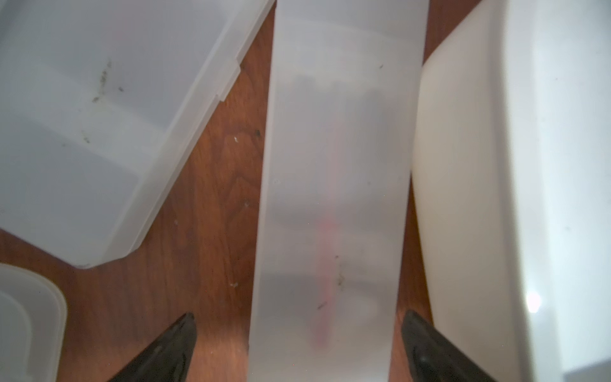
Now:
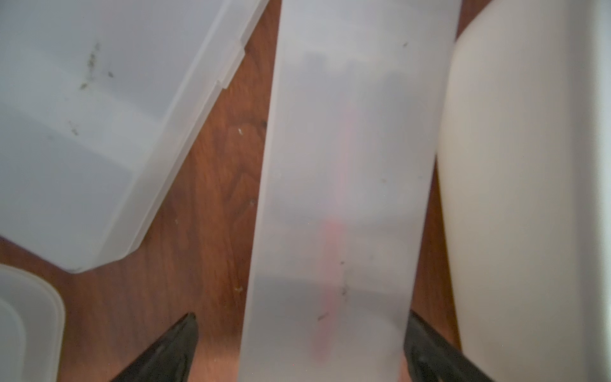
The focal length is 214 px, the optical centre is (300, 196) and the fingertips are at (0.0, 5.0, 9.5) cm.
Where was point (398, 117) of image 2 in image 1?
[376, 129]
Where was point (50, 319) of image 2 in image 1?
[53, 316]
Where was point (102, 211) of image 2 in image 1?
[110, 211]
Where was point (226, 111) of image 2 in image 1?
[223, 122]
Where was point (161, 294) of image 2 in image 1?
[160, 291]
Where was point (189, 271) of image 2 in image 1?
[188, 268]
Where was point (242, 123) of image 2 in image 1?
[238, 132]
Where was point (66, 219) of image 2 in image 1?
[76, 219]
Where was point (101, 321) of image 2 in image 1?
[101, 318]
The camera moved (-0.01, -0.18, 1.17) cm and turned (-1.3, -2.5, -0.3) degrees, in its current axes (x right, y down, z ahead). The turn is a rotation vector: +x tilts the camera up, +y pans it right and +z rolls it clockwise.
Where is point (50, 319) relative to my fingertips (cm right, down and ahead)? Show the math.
In image 1: (53, 316)
Lens distortion: small
Without the rotation = (53, 316) rotated by (1.3, 2.5, 0.3) degrees = (76, 303)
Disparity in x = 76 - 50 = 26 px
Pixels from centre = 76 - 300 = -224 px
Depth = (focal length * move right - pixels from centre * move ahead) / disparity = (214 * (-0.01) - (-224) * 1.17) / 26 = (-2.14 - (-262.08)) / 26 = 259.94 / 26 = 10.0 cm
Right of the camera ~ -11.8 cm
Down from the camera ~ 5.3 cm
From the fingertips = (right, down, depth) - fingertips = (-11.8, 5.3, 10.0) - (0.0, 5.0, 9.5) = (-11.8, 0.3, 0.5) cm
Between the fingers? no
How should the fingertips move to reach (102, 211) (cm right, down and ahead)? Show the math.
In image 1: (110, 211)
Lens distortion: small
Without the rotation = (110, 211) rotated by (1.3, 2.5, 0.3) degrees = (126, 205)
Disparity in x = 126 - 102 = 24 px
Pixels from centre = 126 - 300 = -174 px
Depth = (focal length * move right - pixels from centre * move ahead) / disparity = (214 * (-0.01) - (-174) * 1.17) / 24 = (-2.14 - (-203.58)) / 24 = 201.44 / 24 = 8.4 cm
Right of the camera = (x - centre x) * depth / focal length = (102 - 300) * 8.4 / 214 = -7.8 cm
Down from the camera = (y - centre y) * depth / focal length = (211 - 196) * 8.4 / 214 = 0.6 cm
From the fingertips = (right, down, depth) - fingertips = (-7.8, 0.6, 8.4) - (0.0, 5.0, 9.5) = (-7.8, -4.4, -1.1) cm
Between the fingers? no
